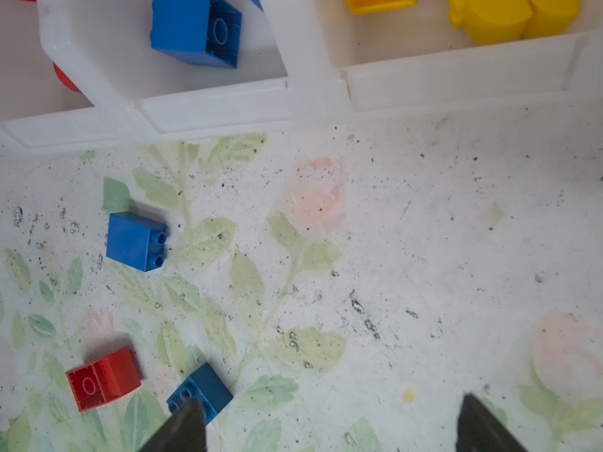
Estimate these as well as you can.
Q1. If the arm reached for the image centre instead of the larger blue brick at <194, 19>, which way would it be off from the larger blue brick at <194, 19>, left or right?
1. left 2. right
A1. 2.

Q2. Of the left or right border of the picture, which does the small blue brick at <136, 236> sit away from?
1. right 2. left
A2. 1.

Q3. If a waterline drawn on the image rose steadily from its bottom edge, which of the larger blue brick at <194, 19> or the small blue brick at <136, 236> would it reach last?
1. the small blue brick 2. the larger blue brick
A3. 2.

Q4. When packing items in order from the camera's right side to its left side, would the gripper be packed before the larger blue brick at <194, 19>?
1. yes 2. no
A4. 1.

